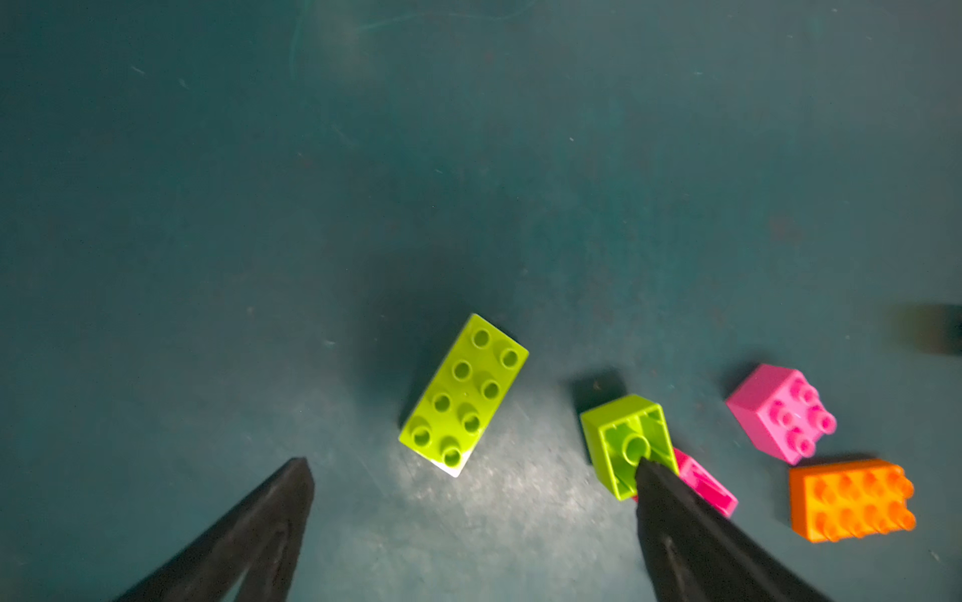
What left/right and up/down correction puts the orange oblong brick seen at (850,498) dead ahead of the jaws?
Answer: Right: 196 mm / down: 81 mm.
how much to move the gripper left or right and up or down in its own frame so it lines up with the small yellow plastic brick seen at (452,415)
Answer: Left: 10 mm / down: 25 mm.
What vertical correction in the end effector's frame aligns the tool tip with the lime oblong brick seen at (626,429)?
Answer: Down: 33 mm.
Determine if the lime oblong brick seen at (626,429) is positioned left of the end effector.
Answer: No.
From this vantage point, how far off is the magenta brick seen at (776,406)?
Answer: 164 mm.
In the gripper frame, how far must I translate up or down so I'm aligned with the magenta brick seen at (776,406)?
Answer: Down: 33 mm.
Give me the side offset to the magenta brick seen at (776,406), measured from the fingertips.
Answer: Right: 148 mm.
